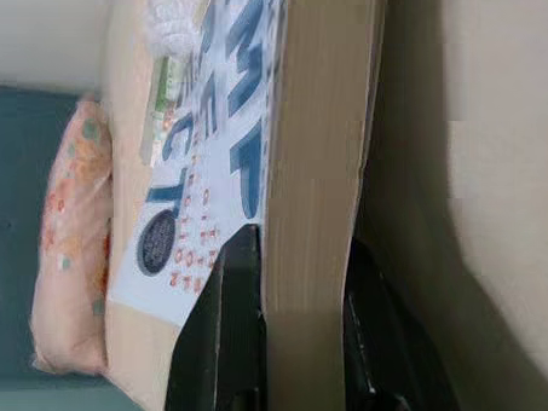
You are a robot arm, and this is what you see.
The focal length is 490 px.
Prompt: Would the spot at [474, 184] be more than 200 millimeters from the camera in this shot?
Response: No

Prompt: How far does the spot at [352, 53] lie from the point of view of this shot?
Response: 74 millimeters

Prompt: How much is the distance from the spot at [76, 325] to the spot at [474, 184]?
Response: 1109 millimeters

